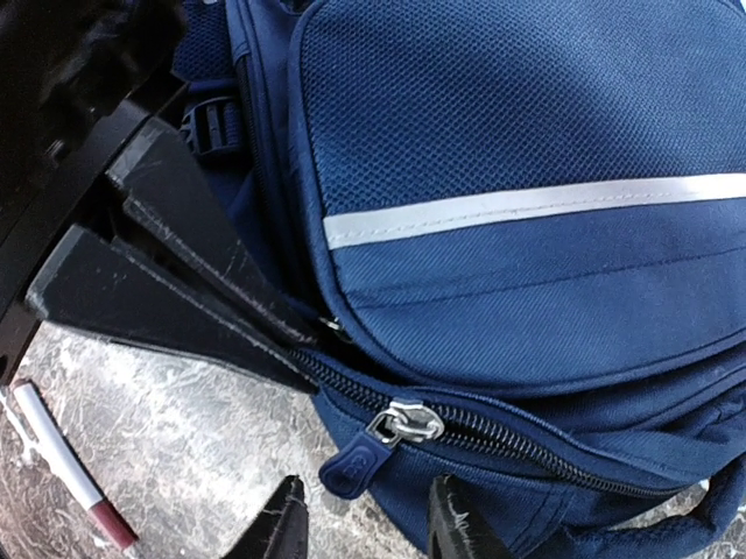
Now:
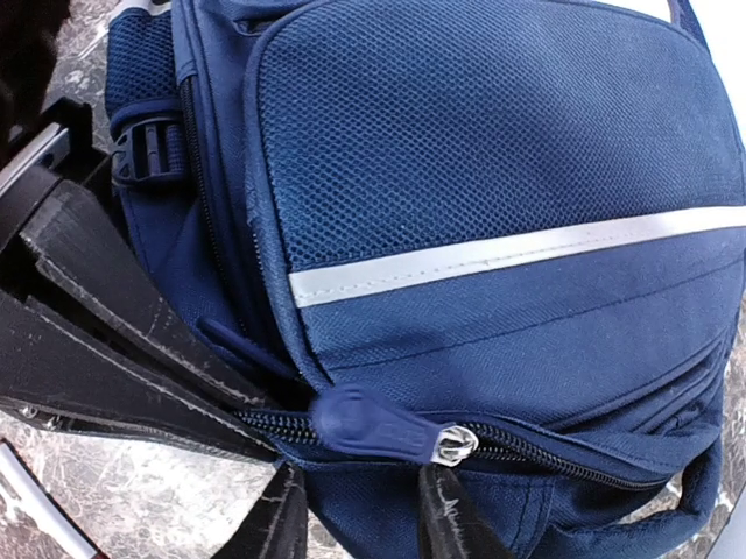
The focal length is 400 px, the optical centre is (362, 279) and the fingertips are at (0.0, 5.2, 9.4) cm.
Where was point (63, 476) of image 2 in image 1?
[81, 420]
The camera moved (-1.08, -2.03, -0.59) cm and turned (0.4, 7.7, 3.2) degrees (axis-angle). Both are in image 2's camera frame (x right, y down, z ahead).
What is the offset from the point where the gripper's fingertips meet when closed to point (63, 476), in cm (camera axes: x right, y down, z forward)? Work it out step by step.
In image 1: (81, 420)
Lens distortion: too large to triangulate
Estimated depth ≈ 16.3 cm
Right of the camera ≈ -16.9 cm
Down from the camera ≈ 11.2 cm
Offset = (right, down, depth) - fingertips = (-16.9, 11.2, 16.3) - (0.0, 5.2, 9.4) = (-16.9, 6.0, 6.9) cm
Is that point where the fingertips would close? no
